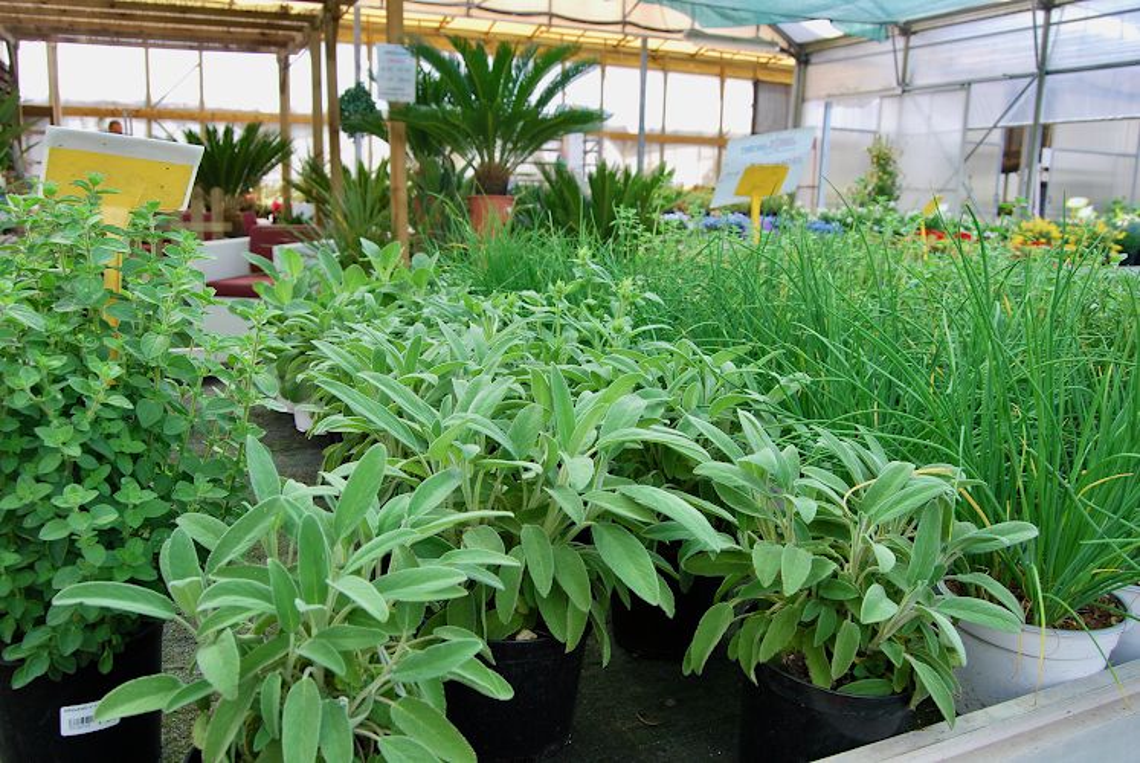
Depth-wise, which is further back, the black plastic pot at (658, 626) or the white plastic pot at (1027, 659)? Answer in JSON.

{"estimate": "black plastic pot"}

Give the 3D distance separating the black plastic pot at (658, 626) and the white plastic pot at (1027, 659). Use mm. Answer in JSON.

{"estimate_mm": 353}

